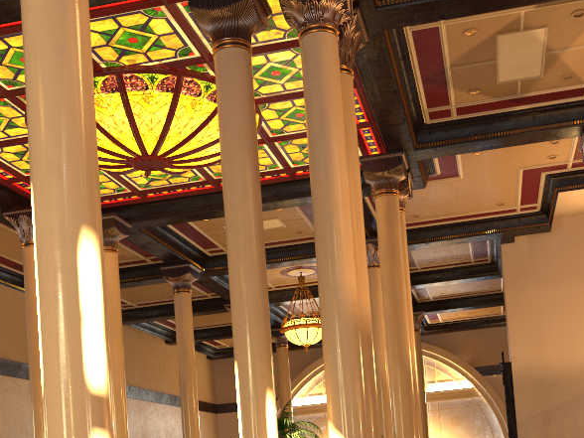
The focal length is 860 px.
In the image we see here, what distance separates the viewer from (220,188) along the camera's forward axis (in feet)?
48.1

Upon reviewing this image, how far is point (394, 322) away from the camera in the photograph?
12.3 m

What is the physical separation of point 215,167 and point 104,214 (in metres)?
2.53

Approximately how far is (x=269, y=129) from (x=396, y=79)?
239 cm

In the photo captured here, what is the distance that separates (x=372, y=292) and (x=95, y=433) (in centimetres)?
1280

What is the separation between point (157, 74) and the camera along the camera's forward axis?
1069 centimetres

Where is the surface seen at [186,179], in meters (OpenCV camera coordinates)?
(-1.66, -0.57, 14.23)

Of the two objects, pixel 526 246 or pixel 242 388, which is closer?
pixel 242 388

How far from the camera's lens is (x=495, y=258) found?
20.4 meters

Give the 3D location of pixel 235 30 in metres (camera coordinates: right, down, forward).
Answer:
(-0.53, -1.67, 8.64)

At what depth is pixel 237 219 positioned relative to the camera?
26.7ft

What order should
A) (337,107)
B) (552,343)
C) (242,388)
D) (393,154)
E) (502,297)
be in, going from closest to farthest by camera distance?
(242,388)
(337,107)
(393,154)
(552,343)
(502,297)

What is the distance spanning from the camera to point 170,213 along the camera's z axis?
49.3ft

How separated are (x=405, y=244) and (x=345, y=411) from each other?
6.43 m

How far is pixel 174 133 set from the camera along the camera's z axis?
11.3 meters

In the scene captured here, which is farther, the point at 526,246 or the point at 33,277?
the point at 526,246

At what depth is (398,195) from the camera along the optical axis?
13672mm

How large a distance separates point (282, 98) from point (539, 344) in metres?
8.82

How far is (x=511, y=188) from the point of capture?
622 inches

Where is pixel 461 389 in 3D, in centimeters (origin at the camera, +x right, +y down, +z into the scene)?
(571, 558, 2825)

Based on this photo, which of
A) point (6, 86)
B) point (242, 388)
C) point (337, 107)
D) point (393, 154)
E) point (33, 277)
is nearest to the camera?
point (242, 388)

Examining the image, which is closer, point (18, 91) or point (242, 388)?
point (242, 388)

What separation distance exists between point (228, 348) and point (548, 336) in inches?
576
